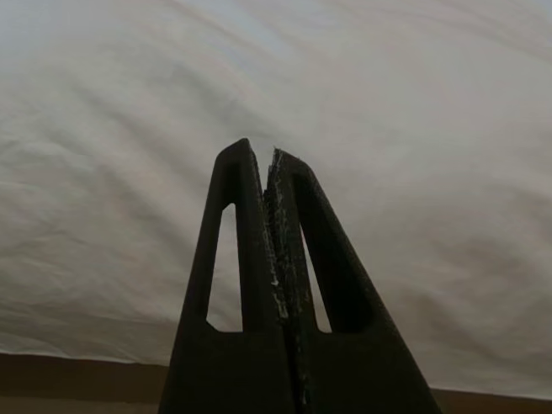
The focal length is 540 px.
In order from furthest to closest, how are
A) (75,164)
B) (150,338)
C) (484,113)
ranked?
(150,338) → (484,113) → (75,164)

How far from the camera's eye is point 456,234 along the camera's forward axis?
38.2cm

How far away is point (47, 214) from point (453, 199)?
0.28m

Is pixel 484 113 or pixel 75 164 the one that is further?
pixel 484 113

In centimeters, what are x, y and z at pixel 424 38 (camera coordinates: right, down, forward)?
(11.2, -12.9, 42.4)

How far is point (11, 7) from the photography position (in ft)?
1.28

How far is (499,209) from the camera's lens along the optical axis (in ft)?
1.25

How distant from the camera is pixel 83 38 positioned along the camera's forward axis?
1.240 ft

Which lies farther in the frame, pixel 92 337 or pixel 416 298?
pixel 92 337

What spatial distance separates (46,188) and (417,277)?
26.4 centimetres

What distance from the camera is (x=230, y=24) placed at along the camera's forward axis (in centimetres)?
40.6

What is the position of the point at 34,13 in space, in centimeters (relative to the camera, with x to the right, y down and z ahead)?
(-18.1, -14.5, 38.8)

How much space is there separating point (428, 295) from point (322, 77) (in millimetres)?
171

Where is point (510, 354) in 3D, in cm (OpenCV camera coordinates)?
(17.7, 11.3, 43.7)

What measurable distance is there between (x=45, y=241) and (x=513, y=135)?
333mm

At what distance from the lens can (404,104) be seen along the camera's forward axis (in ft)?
1.27

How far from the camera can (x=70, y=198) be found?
1.198 feet

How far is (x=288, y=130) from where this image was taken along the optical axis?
0.37 meters

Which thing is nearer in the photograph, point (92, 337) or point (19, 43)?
point (19, 43)

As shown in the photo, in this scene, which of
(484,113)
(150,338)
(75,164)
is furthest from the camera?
(150,338)

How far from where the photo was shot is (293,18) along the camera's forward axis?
0.42m

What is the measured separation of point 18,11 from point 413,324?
374 millimetres

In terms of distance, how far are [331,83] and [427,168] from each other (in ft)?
0.29
